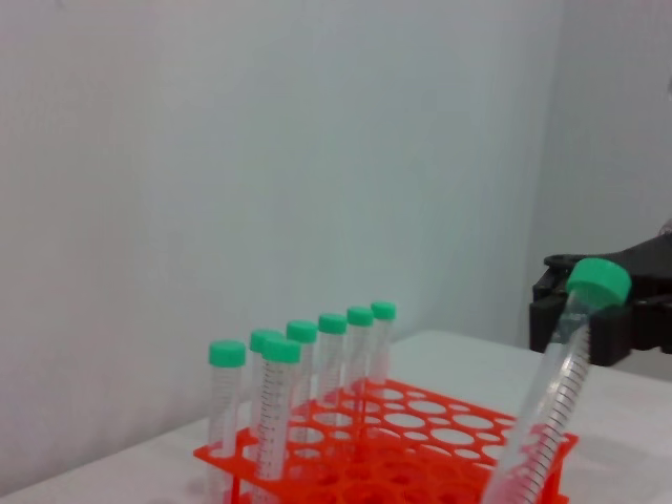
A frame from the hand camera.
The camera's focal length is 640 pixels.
Operator: Tell me the distance between the camera and the spot at pixel <70, 413>. No need to be exact.
Robot: The depth is 45 cm.
Operator: Report the depth value at the spot at pixel <183, 374>. No need to be exact.
Robot: Somewhere near 53 cm.
Operator: What distance separates the spot at pixel <240, 339> from the camera? No need to be exact.
Robot: About 58 cm.
Operator: Along the viewing direction, how far away is the spot at pixel <574, 487>? No need to be exact.
Robot: I'd estimate 47 cm.
Operator: How far off is the spot at pixel <656, 394> from whoever took this picture? No need to be exact.
Robot: The spot at pixel <656, 394> sits about 70 cm away.
Operator: Guess how far the spot at pixel <404, 342> is from the lens. No need to be exact.
Robot: Looks like 80 cm.
